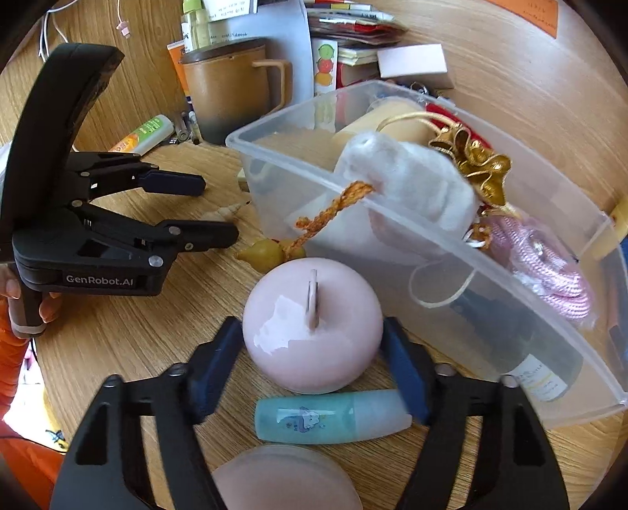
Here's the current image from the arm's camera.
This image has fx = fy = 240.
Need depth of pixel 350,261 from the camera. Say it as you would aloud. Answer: Eleven centimetres.
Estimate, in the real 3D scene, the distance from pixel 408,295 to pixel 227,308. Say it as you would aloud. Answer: Ten centimetres.
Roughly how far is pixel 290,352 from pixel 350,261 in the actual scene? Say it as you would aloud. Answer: Five centimetres.
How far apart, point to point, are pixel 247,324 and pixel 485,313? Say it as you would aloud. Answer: Nine centimetres.
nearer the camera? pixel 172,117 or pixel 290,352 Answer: Pixel 290,352.
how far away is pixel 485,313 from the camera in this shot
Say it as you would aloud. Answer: Seven centimetres.
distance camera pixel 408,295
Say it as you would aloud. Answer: Ten centimetres.
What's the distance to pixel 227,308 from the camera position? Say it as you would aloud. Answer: Thirteen centimetres.
